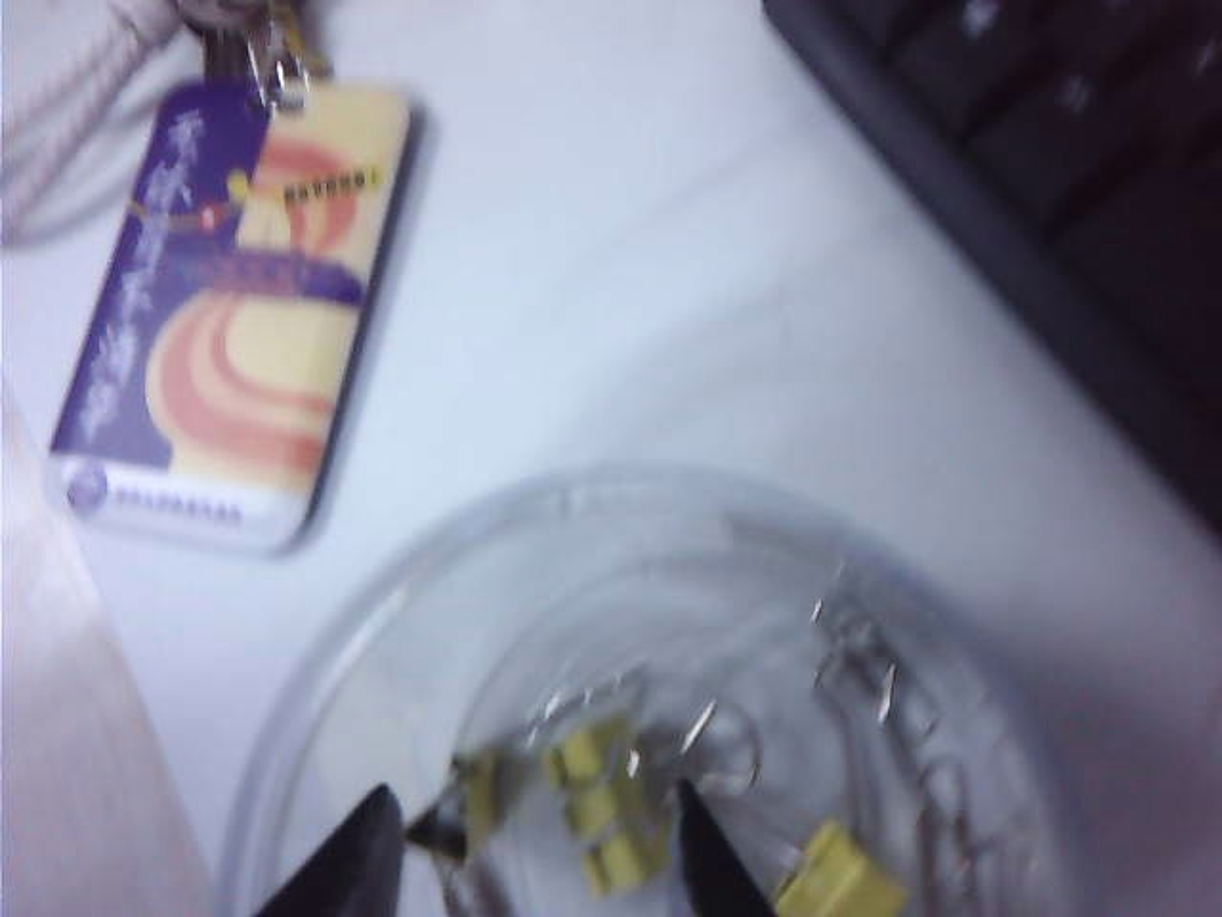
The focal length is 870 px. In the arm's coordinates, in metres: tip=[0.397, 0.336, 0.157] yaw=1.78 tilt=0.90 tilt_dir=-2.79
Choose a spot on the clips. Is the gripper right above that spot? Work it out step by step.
Clips: pixel (608, 812)
Where the gripper would land: (632, 784)
Error right in the image ~ -0.004 m
Error up in the image ~ -0.005 m
Image right, in the arm's axes = (cos(yaw), sin(yaw)) = (cos(1.78), sin(1.78)) = (-0.208, 0.978)
Image up, in the arm's axes = (-sin(yaw), cos(yaw)) = (-0.978, -0.208)
Move = error right * image right + error up * image up = -0.004 * (-0.208, 0.978) + (-0.005) * (-0.978, -0.208) = (0.006, -0.003) m
Goal = tip + move = (0.397, 0.336) + (0.006, -0.003) = (0.403, 0.333) m
Length of the move = sqrt(0.006**2 + (-0.003)**2) = 0.007 m
Lined up (within 0.02 m)? 0.007 < 0.02, so yes
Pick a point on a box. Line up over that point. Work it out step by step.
Box: pixel (384, 612)
Where the gripper would land: (632, 784)
Error right in the image ~ -0.054 m
Error up in the image ~ 0.031 m
Image right, in the arm's axes = (cos(yaw), sin(yaw)) = (cos(1.78), sin(1.78)) = (-0.208, 0.978)
Image up, in the arm's axes = (-sin(yaw), cos(yaw)) = (-0.978, -0.208)
Move = error right * image right + error up * image up = -0.054 * (-0.208, 0.978) + 0.031 * (-0.978, -0.208) = (-0.019, -0.059) m
Goal = tip + move = (0.397, 0.336) + (-0.019, -0.059) = (0.378, 0.277) m
Length of the move = sqrt((-0.019)**2 + (-0.059)**2) = 0.062 m
Lined up before the move (within 0.02 m)? 0.062 >= 0.02, so no
